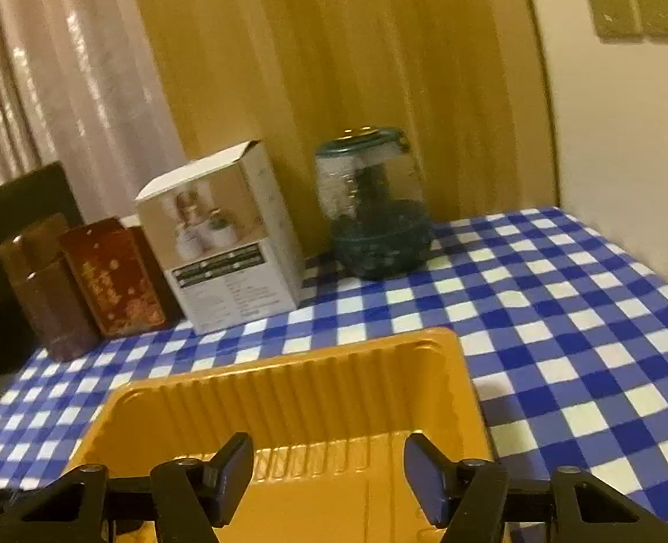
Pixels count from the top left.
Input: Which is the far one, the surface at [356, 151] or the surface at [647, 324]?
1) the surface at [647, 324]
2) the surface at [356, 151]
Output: 2) the surface at [356, 151]
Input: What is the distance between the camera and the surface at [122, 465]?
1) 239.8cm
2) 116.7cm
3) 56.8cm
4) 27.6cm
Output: 4) 27.6cm
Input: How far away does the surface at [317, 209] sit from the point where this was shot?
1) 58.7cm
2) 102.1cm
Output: 1) 58.7cm
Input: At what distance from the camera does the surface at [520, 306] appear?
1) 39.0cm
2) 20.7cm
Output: 1) 39.0cm
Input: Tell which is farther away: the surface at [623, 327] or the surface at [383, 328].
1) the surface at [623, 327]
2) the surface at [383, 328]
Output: 2) the surface at [383, 328]
